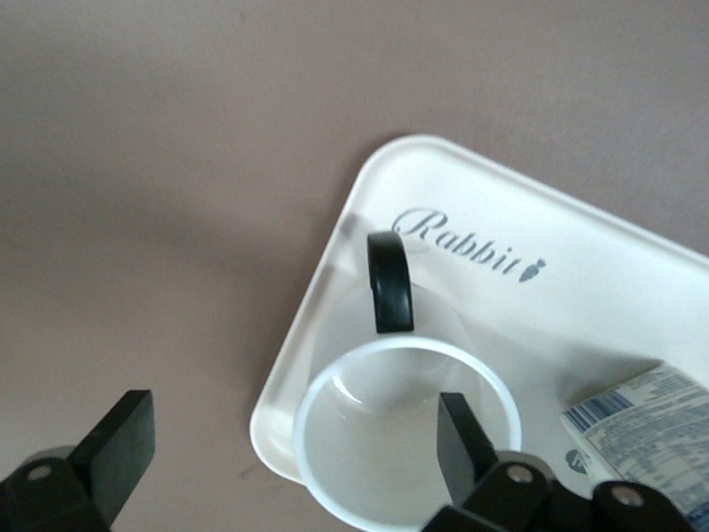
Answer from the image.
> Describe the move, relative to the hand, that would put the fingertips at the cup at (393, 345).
1.5 inches right, then 0.6 inches up, then 1.4 inches forward
